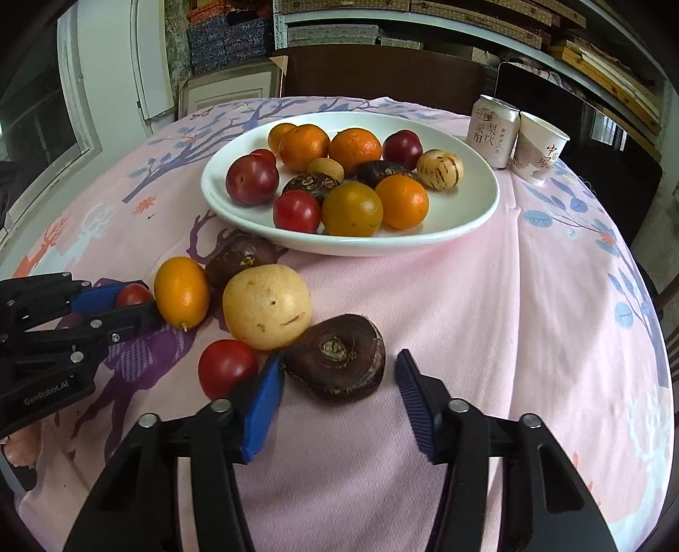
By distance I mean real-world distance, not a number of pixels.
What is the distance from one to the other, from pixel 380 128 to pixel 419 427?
0.31 m

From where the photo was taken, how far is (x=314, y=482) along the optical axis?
0.09m

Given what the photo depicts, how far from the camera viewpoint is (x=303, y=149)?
196 millimetres

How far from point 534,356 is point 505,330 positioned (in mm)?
25

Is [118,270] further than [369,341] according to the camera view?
Yes

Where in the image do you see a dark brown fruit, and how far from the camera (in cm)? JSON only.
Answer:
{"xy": [335, 356], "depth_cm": 10.8}

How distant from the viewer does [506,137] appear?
0.23 m

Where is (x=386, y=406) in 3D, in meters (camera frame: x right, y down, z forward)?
(0.021, 0.054, 0.112)

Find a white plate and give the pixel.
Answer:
(467, 221)

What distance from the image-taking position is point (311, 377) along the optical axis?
0.10 m

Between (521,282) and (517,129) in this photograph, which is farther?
(517,129)

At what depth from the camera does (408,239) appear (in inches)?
4.89

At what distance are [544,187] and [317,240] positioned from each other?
0.32m

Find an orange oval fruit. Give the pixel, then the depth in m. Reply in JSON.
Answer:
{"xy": [182, 292], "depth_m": 0.119}

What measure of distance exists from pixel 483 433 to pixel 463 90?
43.97 inches

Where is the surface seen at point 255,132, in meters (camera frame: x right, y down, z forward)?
(-0.095, -0.173, 0.240)

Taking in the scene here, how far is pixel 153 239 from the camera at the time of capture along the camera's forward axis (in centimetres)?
18.2

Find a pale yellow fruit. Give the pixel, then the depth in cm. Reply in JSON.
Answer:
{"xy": [267, 306], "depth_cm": 10.7}

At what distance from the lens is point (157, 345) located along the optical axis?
0.13 metres

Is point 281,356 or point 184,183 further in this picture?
point 184,183

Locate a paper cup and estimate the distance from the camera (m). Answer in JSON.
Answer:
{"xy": [539, 146], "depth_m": 0.209}

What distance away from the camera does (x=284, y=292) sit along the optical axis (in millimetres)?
111

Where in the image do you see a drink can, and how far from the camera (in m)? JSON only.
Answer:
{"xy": [492, 129], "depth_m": 0.229}
